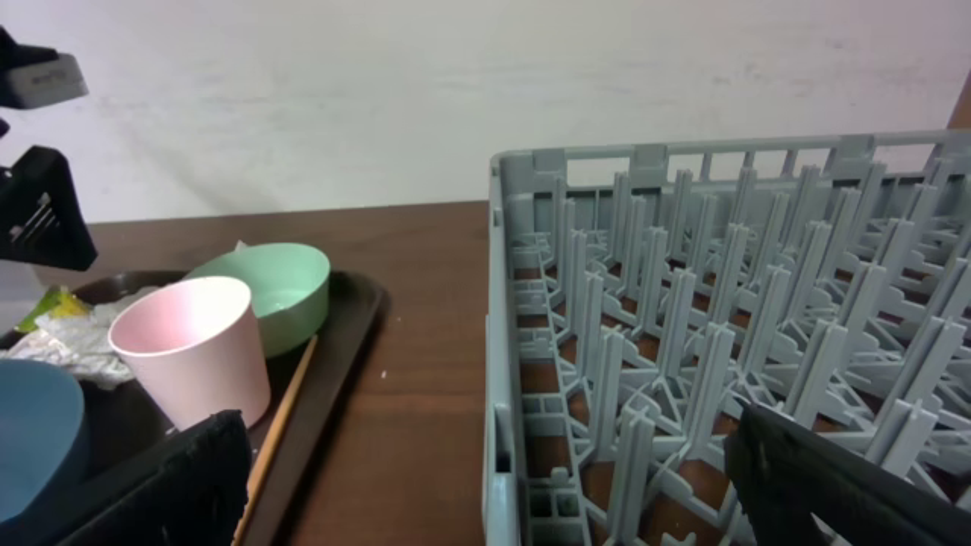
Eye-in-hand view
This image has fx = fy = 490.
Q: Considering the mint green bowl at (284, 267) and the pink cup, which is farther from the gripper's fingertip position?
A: The mint green bowl.
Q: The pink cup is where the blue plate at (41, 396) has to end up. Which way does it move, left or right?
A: Right.
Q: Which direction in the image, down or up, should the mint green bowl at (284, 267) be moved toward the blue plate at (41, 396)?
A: Down.
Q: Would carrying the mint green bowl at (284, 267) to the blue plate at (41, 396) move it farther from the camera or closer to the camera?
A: Closer.
